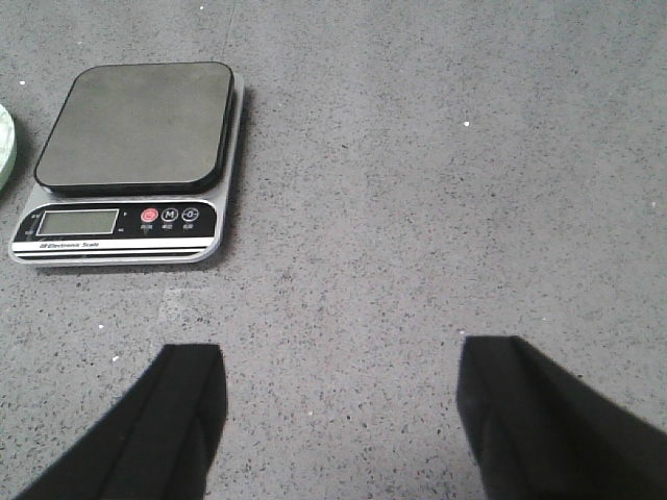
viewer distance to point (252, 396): 12.2 inches
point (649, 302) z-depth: 13.2 inches
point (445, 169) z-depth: 16.3 inches
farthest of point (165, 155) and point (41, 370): Point (165, 155)
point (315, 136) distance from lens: 17.4 inches
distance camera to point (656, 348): 12.5 inches
